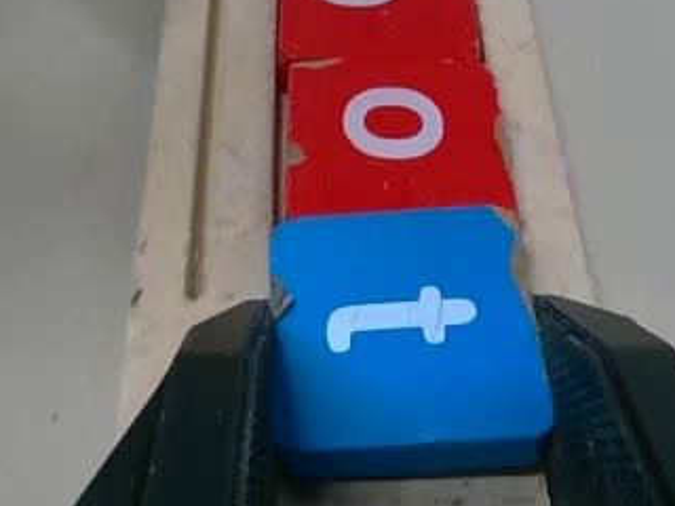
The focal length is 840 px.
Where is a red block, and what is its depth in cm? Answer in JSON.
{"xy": [387, 135], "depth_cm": 11.4}
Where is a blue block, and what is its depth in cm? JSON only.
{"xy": [410, 365], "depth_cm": 8.8}
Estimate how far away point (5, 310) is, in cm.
11.1
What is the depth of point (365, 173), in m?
0.110
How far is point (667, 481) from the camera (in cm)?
6.4
